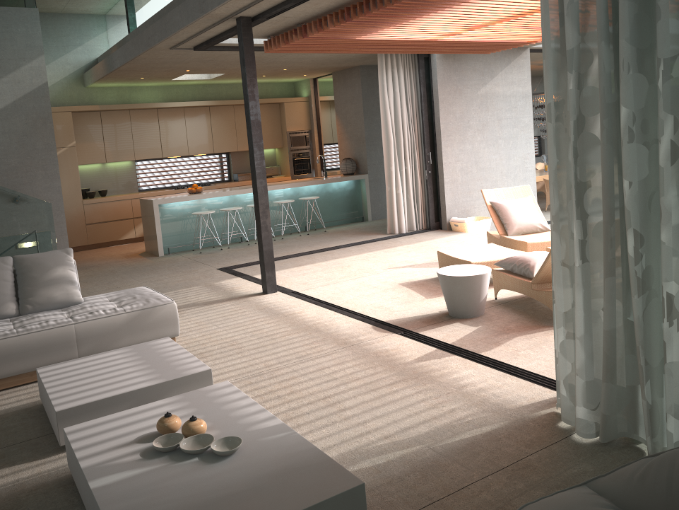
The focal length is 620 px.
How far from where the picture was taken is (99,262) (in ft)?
32.5

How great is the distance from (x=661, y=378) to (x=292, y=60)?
8.33 m

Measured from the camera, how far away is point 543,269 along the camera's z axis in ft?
16.9

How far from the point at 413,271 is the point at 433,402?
12.2 feet

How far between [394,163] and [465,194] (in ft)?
4.40

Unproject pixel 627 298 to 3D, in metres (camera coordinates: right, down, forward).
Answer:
(1.38, 0.21, 3.02)

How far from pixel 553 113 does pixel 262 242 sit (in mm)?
4177

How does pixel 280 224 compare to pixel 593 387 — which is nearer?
pixel 593 387

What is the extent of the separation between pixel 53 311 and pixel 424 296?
3.38 metres

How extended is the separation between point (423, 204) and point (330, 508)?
27.0 ft

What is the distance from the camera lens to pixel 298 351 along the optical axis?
4911 mm

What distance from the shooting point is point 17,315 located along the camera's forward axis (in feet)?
17.0

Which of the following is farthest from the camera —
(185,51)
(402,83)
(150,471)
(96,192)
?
(96,192)

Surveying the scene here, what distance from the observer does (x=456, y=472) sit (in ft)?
9.95

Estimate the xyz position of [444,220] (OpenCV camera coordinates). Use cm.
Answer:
(172, -57, 1025)

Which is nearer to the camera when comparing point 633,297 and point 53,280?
point 633,297

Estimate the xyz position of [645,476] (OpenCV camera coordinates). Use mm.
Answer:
(903, 650, 1895)

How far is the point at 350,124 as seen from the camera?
12.1 m

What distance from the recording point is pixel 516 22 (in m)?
7.00

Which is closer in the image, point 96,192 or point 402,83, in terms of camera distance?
point 402,83

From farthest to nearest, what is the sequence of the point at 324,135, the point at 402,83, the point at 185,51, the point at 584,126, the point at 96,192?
the point at 324,135, the point at 96,192, the point at 402,83, the point at 185,51, the point at 584,126

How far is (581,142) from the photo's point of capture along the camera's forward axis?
9.94 feet

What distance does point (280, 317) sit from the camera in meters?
5.91
